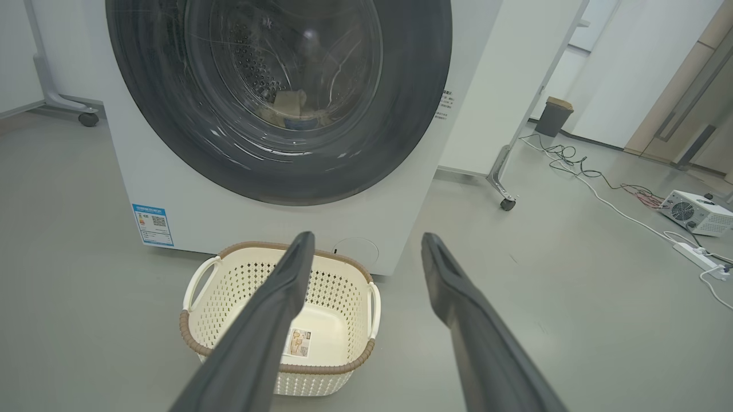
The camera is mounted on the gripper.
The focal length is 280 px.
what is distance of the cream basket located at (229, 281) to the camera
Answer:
52.3 cm
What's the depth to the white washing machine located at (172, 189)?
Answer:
53.2 cm
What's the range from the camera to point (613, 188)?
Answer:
190.2 cm
